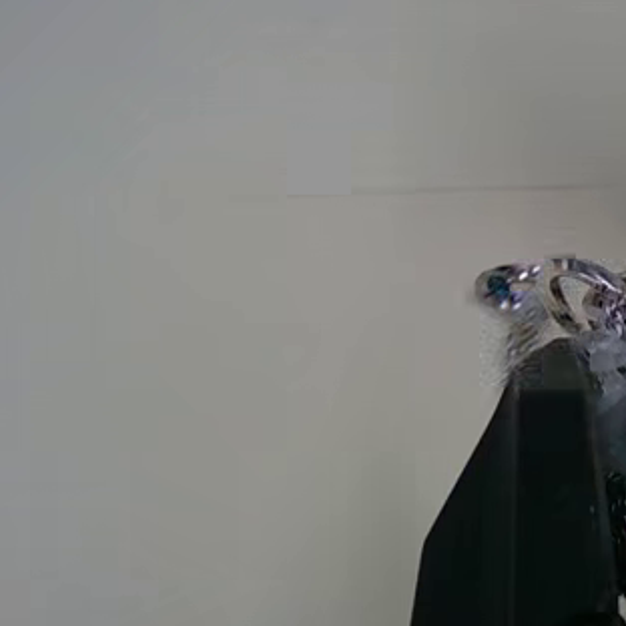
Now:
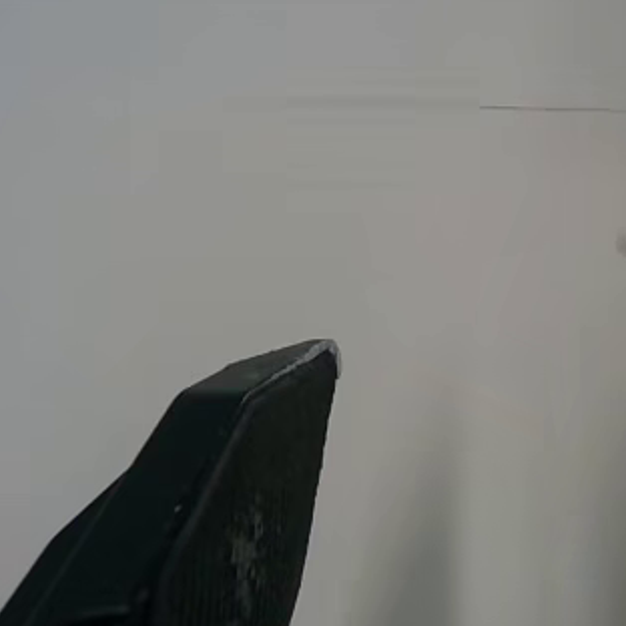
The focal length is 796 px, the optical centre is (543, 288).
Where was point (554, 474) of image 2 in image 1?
[408, 474]
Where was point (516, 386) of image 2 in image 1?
[380, 411]
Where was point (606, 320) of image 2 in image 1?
[453, 355]
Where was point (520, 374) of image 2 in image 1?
[383, 402]
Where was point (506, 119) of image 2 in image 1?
[378, 202]
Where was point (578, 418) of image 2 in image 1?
[428, 431]
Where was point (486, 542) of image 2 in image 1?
[353, 528]
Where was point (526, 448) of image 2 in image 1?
[386, 457]
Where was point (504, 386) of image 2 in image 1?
[370, 412]
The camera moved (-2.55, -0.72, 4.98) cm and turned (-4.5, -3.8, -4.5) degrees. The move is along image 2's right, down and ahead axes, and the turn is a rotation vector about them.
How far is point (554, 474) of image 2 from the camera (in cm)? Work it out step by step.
Same point in image 1: (408, 474)
Lens distortion: small
Corrected for the turn = (408, 474) rotated by (4.5, 3.8, 4.5) degrees = (452, 399)
Shift in x = 452 - 554 = -102 px
Pixels from centre = 452 - 543 = -91 px
Depth = (focal length · move right - pixels from centre · move ahead) / shift = (796 · (-2.55) - (-91) · 4.98) / (-102) = (-2029.8 - (-453.18)) / (-102) = -1576.62 / (-102) = 15.5 cm
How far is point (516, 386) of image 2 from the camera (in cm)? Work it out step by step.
Same point in image 1: (380, 411)
Lens distortion: small
Corrected for the turn = (380, 411) rotated by (4.5, 3.8, 4.5) degrees = (429, 336)
Shift in x = 429 - 516 = -87 px
Pixels from centre = 429 - 543 = -114 px
Depth = (focal length · move right - pixels from centre · move ahead) / shift = (796 · (-2.55) - (-114) · 4.98) / (-87) = (-2029.8 - (-567.72)) / (-87) = -1462.08 / (-87) = 16.8 cm
